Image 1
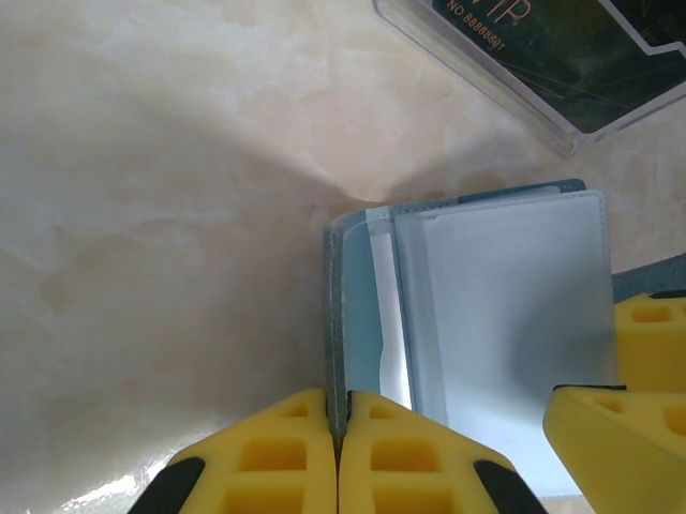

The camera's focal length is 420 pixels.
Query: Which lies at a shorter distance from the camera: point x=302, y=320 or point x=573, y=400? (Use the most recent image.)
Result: Point x=573, y=400
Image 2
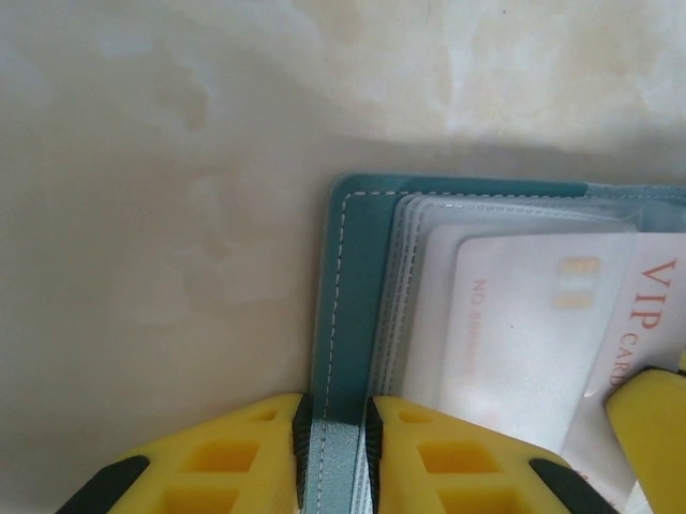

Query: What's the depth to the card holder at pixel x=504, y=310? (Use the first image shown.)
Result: 12.2 cm
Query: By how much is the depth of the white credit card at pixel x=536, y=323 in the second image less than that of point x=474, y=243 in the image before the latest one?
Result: 2.3 cm
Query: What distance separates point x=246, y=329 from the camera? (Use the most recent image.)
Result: 8.2 cm
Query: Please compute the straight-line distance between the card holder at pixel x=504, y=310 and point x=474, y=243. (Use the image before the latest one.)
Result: 2.2 cm
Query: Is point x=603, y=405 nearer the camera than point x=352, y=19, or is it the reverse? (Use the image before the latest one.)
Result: Point x=603, y=405
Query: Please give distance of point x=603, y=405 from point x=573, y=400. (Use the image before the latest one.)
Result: 0.7 cm
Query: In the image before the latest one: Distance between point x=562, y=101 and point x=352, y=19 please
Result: 8.3 cm
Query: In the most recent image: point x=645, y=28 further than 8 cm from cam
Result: Yes
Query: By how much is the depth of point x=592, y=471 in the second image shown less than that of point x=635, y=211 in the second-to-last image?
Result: 7.8 cm
